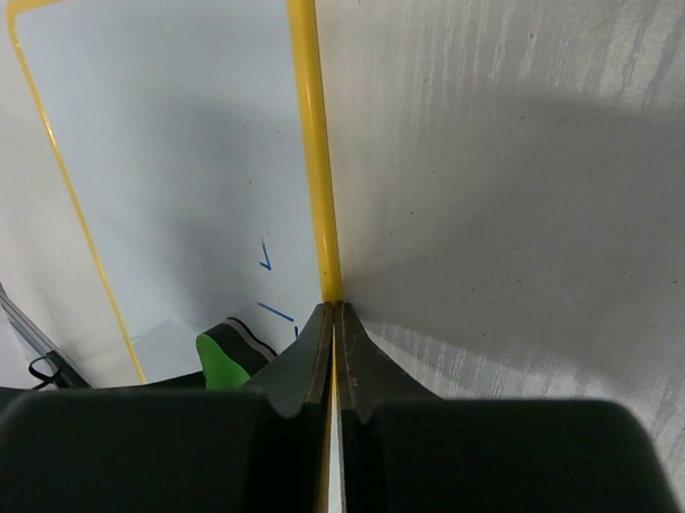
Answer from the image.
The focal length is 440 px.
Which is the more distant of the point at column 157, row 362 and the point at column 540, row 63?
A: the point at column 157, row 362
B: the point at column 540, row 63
A
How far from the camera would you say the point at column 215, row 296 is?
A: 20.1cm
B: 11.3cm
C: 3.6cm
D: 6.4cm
A
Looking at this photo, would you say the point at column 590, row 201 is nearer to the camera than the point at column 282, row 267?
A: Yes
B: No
A
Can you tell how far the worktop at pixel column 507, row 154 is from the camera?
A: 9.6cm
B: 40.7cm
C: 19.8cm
A
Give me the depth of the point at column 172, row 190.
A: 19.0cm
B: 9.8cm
A
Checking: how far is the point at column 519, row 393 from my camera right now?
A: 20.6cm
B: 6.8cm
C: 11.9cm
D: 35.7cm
C
